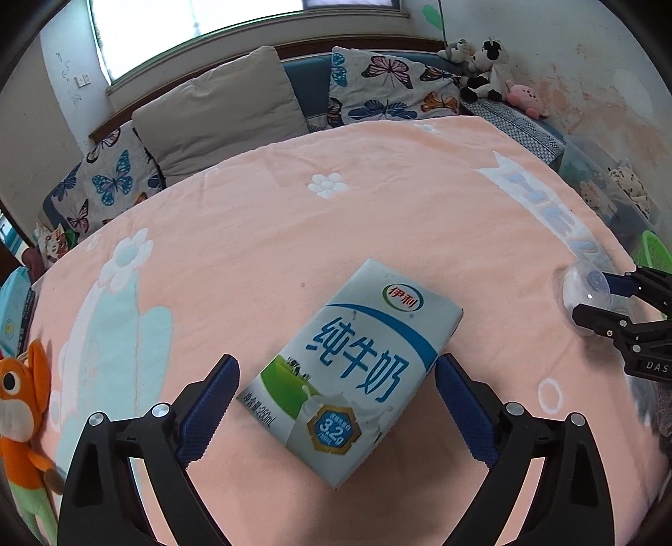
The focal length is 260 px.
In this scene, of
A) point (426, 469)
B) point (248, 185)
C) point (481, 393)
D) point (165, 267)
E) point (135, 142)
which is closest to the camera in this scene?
point (481, 393)

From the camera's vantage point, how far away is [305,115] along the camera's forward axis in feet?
2.846

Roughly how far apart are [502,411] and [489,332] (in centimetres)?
10.4

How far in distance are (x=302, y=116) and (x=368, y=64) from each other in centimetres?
34.3

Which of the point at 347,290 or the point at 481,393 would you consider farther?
the point at 347,290

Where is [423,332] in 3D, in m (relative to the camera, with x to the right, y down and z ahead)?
(0.043, 0.023, 0.120)

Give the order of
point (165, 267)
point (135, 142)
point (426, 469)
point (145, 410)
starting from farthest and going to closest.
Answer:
point (135, 142) → point (165, 267) → point (145, 410) → point (426, 469)

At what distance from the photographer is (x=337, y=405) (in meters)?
0.104

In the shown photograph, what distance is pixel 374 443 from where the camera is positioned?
0.093 meters

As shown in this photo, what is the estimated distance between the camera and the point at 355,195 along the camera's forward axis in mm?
242

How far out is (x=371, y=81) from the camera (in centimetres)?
75.3

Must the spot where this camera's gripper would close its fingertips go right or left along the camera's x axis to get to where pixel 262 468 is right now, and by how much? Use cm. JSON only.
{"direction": "left", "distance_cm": 4.4}

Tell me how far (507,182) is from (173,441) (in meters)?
0.365

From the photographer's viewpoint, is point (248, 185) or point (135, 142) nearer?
point (248, 185)

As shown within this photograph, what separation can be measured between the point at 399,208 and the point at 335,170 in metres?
0.093

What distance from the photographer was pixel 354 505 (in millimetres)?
107

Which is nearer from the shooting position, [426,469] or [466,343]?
[426,469]

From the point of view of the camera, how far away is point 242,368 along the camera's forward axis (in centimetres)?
16.0

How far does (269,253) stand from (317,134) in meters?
0.221

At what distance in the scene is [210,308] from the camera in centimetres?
18.9

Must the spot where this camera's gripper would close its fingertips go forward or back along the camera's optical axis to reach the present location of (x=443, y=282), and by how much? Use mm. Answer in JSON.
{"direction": "forward", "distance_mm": 50}

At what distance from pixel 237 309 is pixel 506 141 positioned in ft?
1.482

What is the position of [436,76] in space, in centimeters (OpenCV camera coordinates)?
(43.4, -90.0, 77.4)

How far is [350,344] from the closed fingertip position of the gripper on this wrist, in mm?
15

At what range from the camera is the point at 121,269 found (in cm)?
22.8

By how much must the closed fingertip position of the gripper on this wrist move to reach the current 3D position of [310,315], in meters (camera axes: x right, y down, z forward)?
(-0.017, -0.015, 0.046)

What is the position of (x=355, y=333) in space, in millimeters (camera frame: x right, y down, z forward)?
(9, 23, 123)
